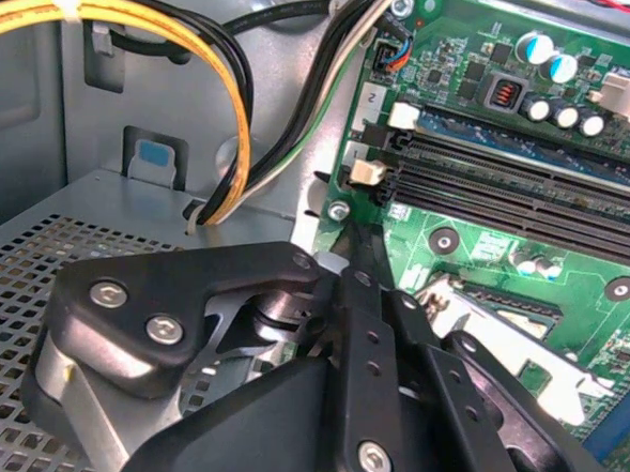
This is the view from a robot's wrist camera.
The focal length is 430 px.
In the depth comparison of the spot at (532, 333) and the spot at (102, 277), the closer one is the spot at (102, 277).
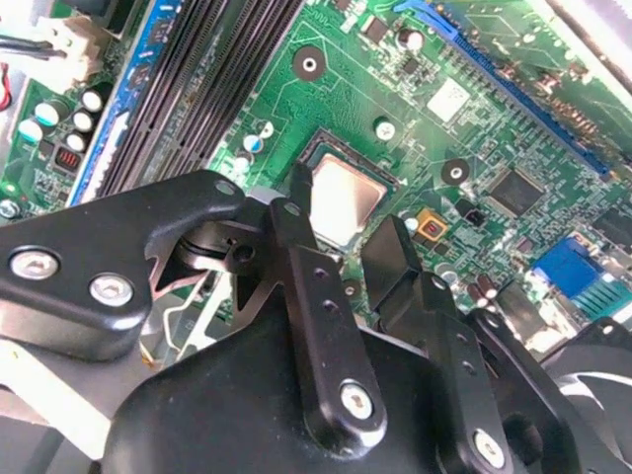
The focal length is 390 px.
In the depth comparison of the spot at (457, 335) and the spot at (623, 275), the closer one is the spot at (457, 335).
